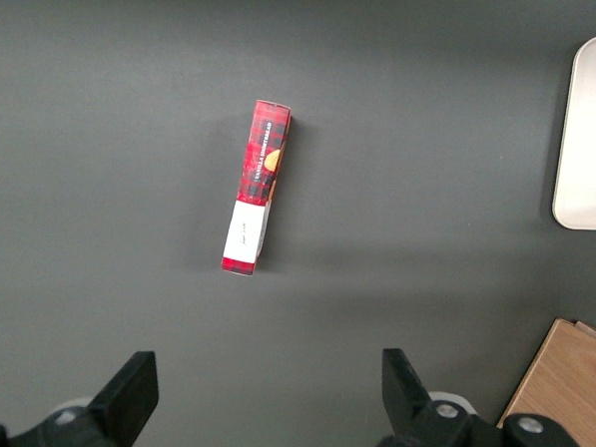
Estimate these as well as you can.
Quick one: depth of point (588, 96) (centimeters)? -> 53.1 centimeters
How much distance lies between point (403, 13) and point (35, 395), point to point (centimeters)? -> 77.3 centimeters
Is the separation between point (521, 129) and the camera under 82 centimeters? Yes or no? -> yes
